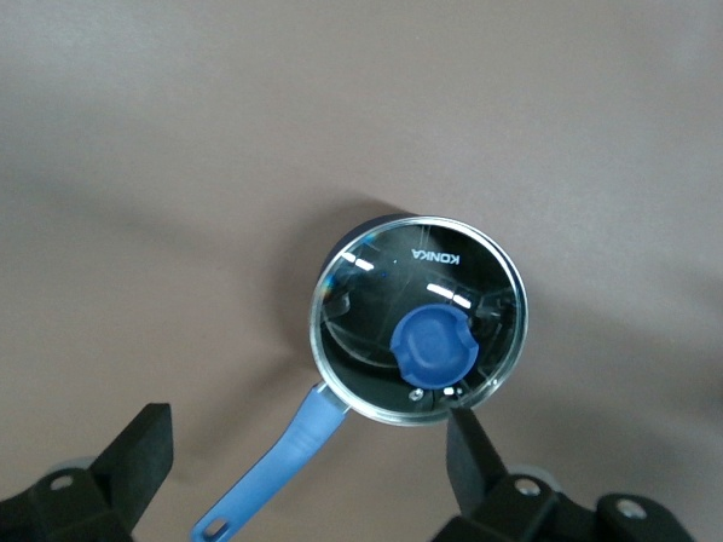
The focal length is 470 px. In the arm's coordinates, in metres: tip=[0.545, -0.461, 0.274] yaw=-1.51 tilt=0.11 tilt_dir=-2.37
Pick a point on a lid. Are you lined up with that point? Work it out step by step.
Lid: at (417, 317)
Spot straight below the gripper: (308, 274)
Offset right in the image: about 0.073 m
Offset up in the image: about -0.005 m
Image right, in the arm's axes = (cos(yaw), sin(yaw)) = (cos(-1.51), sin(-1.51)) = (0.061, -0.998)
Image up, in the arm's axes = (-sin(yaw), cos(yaw)) = (0.998, 0.061)
Move = offset right * image right + offset up * image up = 0.073 * (0.061, -0.998) + (-0.005) * (0.998, 0.061) = (-0.001, -0.073) m
New position = tip + move = (0.545, -0.461) + (-0.001, -0.073) = (0.544, -0.534) m
Distance to move = sqrt((-0.001)^2 + (-0.073)^2) = 0.073 m
Lined up (within 0.02 m)? 0.073 >= 0.02, so no
